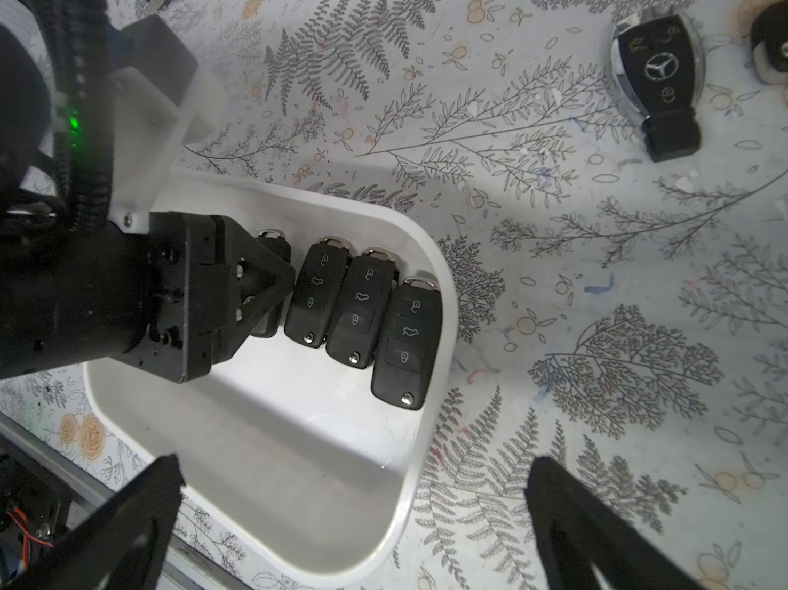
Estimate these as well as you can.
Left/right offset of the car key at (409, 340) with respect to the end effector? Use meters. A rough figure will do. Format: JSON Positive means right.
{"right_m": 0.03}

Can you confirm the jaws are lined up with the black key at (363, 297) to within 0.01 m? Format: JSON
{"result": false}

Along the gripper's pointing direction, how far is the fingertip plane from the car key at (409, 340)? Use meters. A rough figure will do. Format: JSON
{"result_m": 0.10}

